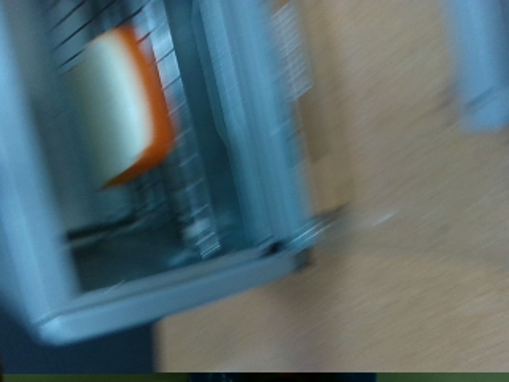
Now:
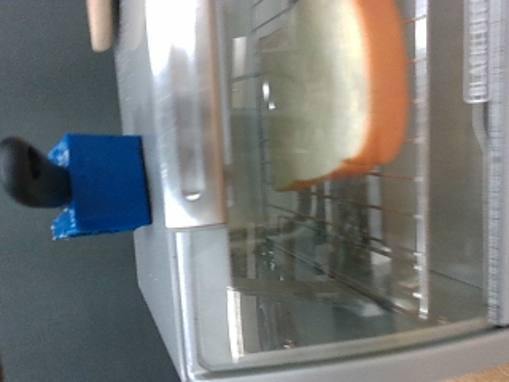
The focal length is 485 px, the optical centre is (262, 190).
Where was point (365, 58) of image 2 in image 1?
[132, 83]
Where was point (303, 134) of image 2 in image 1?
[106, 142]
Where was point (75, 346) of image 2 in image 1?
out of view
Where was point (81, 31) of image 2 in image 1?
out of view
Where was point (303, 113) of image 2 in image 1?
[103, 127]
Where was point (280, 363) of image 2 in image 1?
[106, 301]
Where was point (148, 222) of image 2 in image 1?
out of view
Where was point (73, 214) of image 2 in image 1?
out of view
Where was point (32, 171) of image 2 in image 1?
out of view
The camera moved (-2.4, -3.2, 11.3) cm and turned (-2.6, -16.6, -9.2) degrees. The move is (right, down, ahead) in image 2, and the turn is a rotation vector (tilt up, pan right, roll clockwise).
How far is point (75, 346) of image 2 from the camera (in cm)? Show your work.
In image 1: out of view, so can't triangulate
Depth ≈ 62.9 cm
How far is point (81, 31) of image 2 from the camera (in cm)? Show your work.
In image 1: out of view, so can't triangulate
Depth ≈ 49.6 cm
